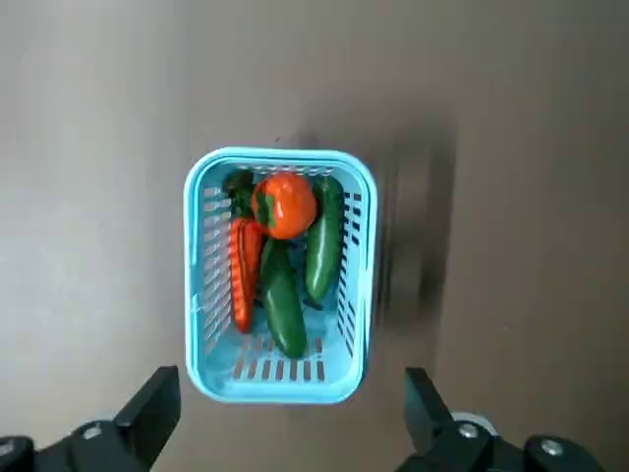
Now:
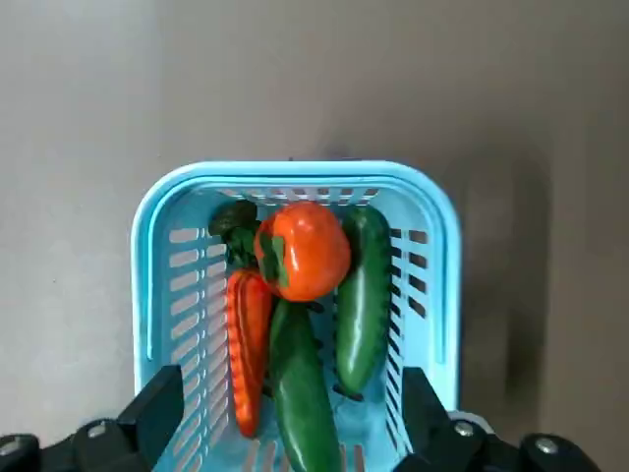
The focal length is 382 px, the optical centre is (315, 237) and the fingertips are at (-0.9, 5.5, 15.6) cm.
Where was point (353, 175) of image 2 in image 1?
[317, 159]
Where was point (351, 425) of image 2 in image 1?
[313, 325]
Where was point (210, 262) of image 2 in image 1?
[223, 210]
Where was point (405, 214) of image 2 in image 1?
[351, 183]
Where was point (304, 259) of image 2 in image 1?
[286, 210]
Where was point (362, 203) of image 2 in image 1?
[325, 174]
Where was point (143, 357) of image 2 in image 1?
[192, 264]
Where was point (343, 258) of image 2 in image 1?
[312, 210]
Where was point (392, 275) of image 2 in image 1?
[344, 223]
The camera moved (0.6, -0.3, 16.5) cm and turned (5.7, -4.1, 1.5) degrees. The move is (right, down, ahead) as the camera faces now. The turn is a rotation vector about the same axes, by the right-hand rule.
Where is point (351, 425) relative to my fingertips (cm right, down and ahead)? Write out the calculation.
Same point in image 1: (313, 325)
Lens distortion: small
Without the rotation = (313, 325) rotated by (-5.7, 4.1, -1.5) degrees = (344, 366)
Disparity in y = 366 − 425 = -59 px
Pixels from centre = 366 − 237 = 129 px
Depth = (focal length × move down − pixels from centre × move ahead) / disparity = (382 × (-0.3) − 129 × 16.5) / (-59) = (-114.6 − 2128.5) / (-59) = -2243.1 / (-59) = 38.0 cm
Right of the camera = (x − centre x) × depth / focal length = (351 − 315) × 38.0 / 382 = 3.6 cm
Down from the camera = (y − centre y) × depth / focal length = (425 − 237) × 38.0 / 382 = 18.7 cm
Offset = (right, down, depth) − fingertips = (3.6, 18.7, 38.0) − (-0.9, 5.5, 15.6) = (4.5, 13.2, 22.4) cm
Between the fingers? no
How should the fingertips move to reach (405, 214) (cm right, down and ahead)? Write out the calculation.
Same point in image 1: (351, 183)
Lens distortion: small
Without the rotation = (351, 183) rotated by (-5.7, 4.1, -1.5) degrees = (377, 220)
Disparity in x = 377 − 405 = -28 px
Pixels from centre = 377 − 315 = 62 px
Depth = (focal length × move right − pixels from centre × move ahead) / disparity = (382 × 0.6 − 62 × 16.5) / (-28) = (229.2 − 1023) / (-28) = -793.8 / (-28) = 28.3 cm
Right of the camera = (x − centre x) × depth / focal length = (405 − 315) × 28.3 / 382 = 6.7 cm
Down from the camera = (y − centre y) × depth / focal length = (214 − 237) × 28.3 / 382 = -1.7 cm
Offset = (right, down, depth) − fingertips = (6.7, -1.7, 28.3) − (-0.9, 5.5, 15.6) = (7.6, -7.2, 12.7) cm
Between the fingers? no
